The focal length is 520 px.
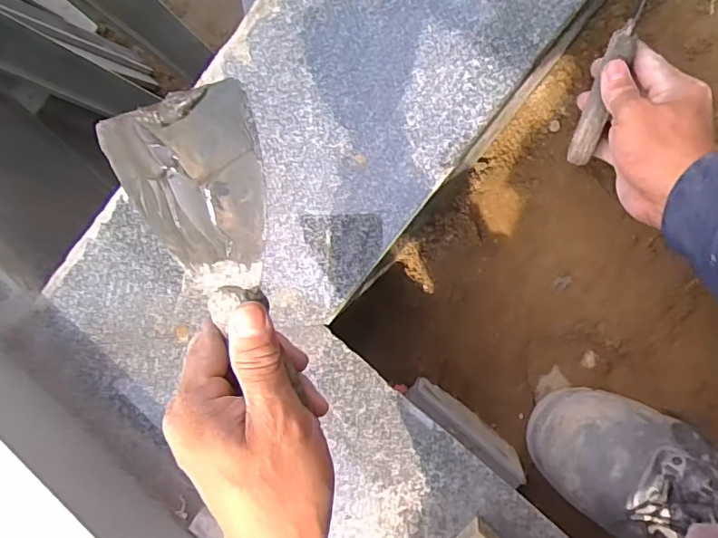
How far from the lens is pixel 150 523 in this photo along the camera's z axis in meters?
0.431

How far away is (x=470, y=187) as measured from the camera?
487 mm

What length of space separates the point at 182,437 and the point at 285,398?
46mm

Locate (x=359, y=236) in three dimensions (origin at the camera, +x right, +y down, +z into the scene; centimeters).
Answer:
(0.0, -2.5, 41.1)

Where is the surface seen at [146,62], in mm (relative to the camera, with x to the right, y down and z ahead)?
(-662, -642, 1624)

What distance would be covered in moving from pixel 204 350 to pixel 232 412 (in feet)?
0.108

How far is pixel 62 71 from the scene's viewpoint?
1.061m

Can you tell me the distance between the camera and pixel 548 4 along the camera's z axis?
39.5 cm

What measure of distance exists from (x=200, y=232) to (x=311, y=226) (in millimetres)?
176

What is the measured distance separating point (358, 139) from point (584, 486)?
0.335 m

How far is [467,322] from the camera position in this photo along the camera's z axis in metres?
0.496

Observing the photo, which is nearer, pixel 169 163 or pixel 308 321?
pixel 169 163

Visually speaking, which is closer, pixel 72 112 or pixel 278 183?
pixel 278 183

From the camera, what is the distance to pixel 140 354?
17.12 inches

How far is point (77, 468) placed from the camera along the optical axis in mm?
414

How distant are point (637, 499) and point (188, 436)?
366 millimetres

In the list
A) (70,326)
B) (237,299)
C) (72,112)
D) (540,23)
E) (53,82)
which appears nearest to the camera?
(237,299)

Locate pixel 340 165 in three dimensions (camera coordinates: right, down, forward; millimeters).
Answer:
(-15, -83, 417)

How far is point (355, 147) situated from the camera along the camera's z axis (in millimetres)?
417

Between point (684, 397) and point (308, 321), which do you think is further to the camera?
point (684, 397)

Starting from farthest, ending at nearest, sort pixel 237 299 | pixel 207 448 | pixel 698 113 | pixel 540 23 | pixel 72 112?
pixel 72 112
pixel 540 23
pixel 698 113
pixel 237 299
pixel 207 448

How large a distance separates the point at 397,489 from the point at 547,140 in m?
0.333

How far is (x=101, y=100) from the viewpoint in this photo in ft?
3.835
